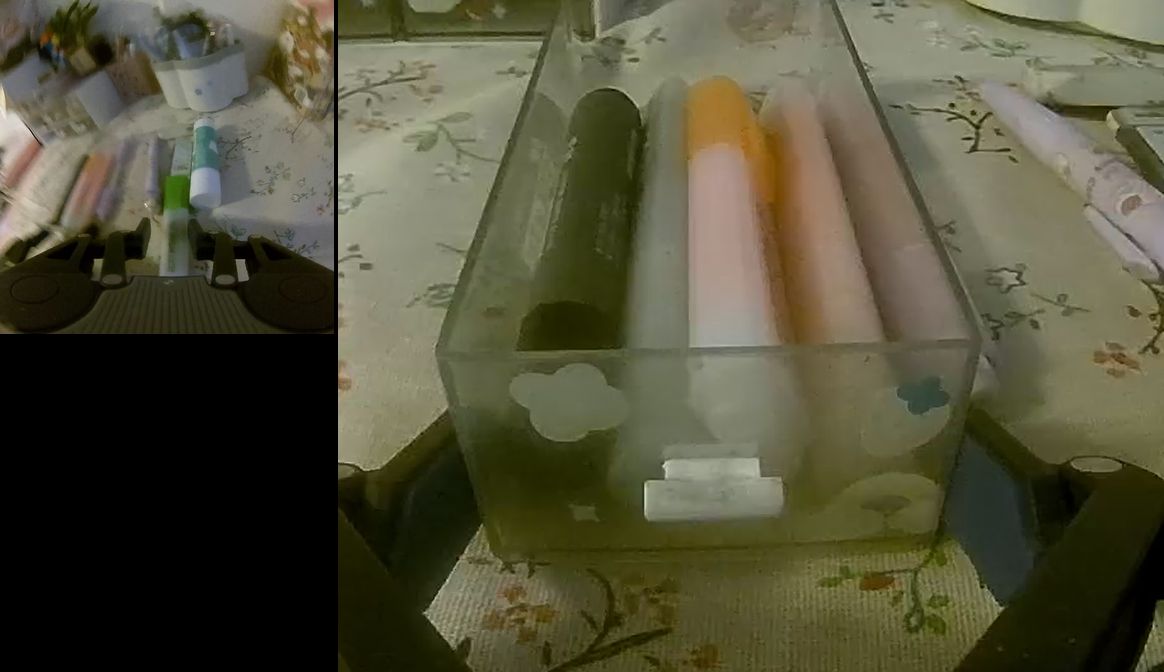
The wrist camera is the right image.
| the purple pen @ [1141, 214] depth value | 8.4 inches |
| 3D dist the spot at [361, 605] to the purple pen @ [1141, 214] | 7.6 inches |
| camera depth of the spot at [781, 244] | 7.3 inches |
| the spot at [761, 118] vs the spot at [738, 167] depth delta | 1.2 inches |
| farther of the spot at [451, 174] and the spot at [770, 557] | the spot at [451, 174] |
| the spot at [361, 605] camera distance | 2.9 inches |
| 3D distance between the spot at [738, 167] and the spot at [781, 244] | 0.9 inches |
